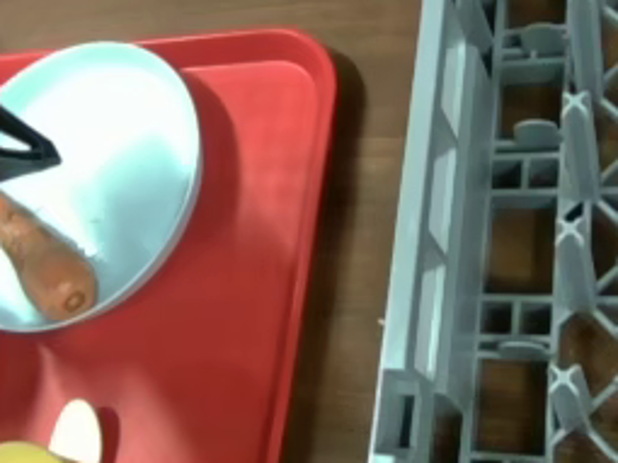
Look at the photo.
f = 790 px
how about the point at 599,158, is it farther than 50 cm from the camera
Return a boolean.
false
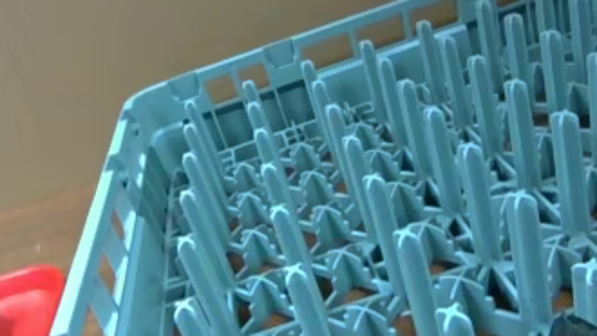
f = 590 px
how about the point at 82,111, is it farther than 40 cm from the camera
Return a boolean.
true
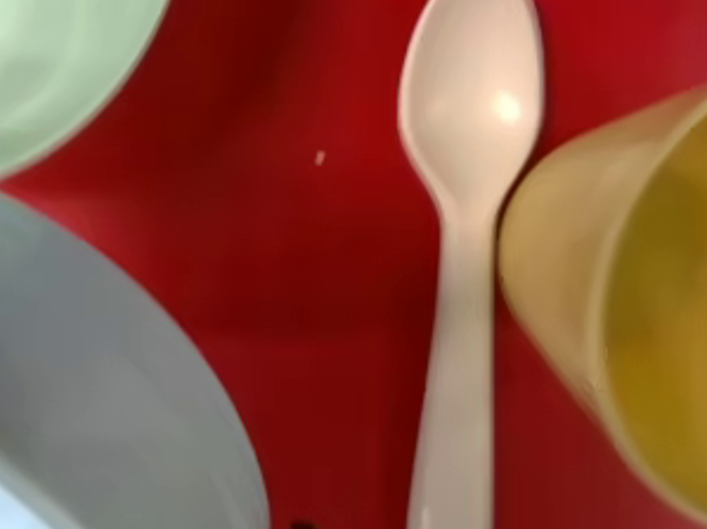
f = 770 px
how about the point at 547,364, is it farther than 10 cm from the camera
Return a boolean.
true
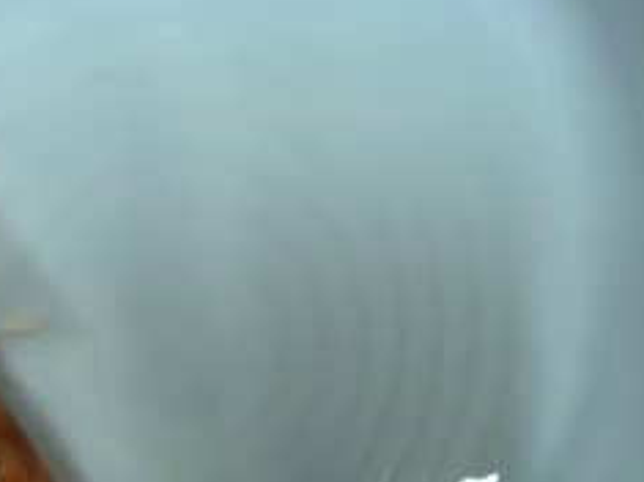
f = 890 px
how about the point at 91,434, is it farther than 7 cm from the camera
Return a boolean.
true
